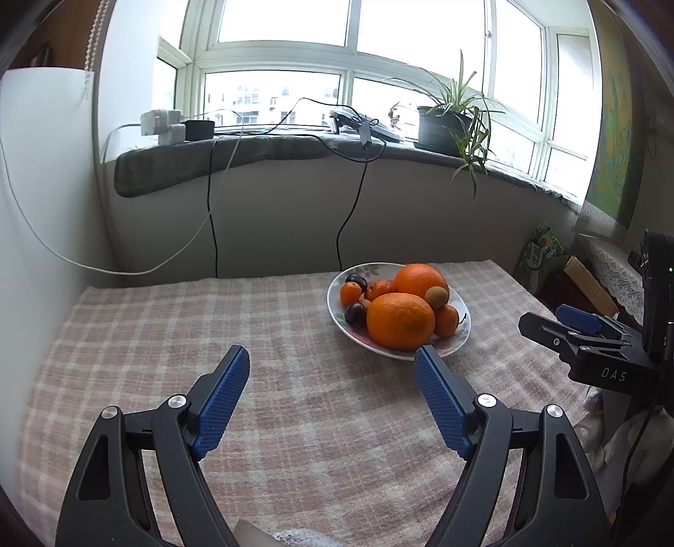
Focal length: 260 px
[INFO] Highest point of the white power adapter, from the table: 26.6 centimetres
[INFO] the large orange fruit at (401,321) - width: 6.9 centimetres
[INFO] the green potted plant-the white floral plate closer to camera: The white floral plate
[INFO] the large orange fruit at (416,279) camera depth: 29.6 centimetres
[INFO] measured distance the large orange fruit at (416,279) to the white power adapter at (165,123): 48.7 centimetres
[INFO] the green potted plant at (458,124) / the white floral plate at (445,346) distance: 48.9 centimetres
